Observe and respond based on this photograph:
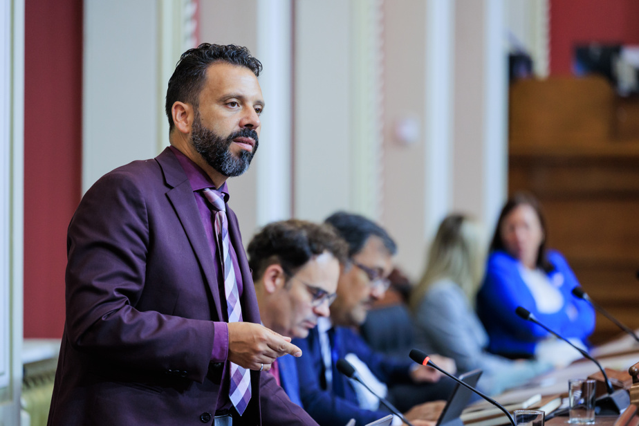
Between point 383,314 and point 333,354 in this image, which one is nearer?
point 333,354

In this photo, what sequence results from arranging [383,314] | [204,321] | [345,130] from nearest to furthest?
[204,321] < [383,314] < [345,130]

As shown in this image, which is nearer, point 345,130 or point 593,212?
point 345,130

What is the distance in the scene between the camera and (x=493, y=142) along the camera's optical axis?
12.6 m

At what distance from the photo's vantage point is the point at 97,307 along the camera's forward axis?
2.48 m

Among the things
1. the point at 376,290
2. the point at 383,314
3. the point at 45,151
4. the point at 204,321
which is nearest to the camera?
the point at 204,321

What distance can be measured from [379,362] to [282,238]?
2.34 metres

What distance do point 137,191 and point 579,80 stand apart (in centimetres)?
1096

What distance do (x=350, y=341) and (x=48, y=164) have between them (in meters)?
1.95

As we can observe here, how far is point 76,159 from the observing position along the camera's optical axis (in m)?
4.81

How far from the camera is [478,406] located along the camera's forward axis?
4.60 meters

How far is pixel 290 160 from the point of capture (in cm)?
838

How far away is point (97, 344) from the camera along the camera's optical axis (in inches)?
97.9

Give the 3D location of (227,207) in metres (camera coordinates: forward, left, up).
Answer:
(3.19, 0.19, 0.01)

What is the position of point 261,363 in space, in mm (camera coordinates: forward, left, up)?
(2652, 100, -262)

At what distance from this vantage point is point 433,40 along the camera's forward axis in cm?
1096

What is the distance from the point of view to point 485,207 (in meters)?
12.4

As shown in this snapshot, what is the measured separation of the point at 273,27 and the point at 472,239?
154 cm

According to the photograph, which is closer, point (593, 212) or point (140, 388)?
point (140, 388)

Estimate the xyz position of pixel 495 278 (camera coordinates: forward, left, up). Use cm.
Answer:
(788, -91, -34)

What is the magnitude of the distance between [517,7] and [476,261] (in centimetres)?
850

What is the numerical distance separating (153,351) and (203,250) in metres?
0.37

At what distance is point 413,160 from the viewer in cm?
1083
